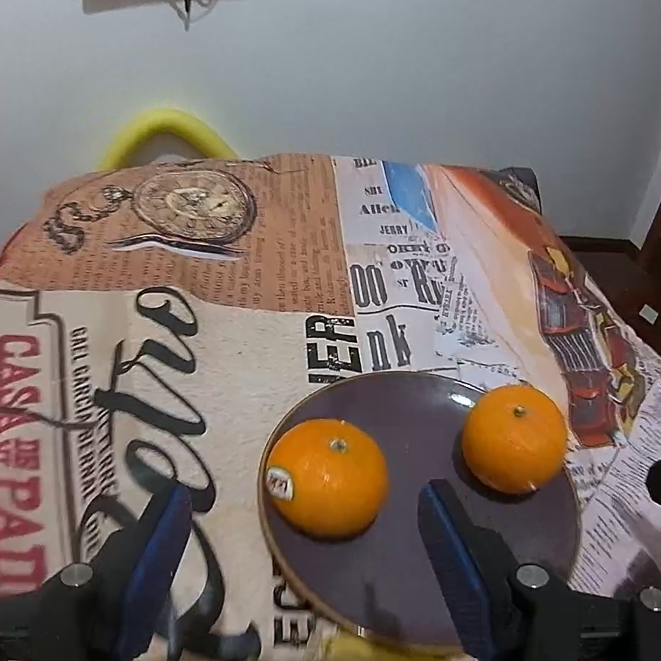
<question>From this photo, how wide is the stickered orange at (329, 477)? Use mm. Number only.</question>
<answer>62</answer>
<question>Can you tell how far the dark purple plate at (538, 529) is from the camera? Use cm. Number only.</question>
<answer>22.9</answer>
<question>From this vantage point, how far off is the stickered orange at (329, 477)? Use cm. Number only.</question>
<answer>20.4</answer>
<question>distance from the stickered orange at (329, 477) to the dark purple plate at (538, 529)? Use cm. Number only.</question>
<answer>13.8</answer>
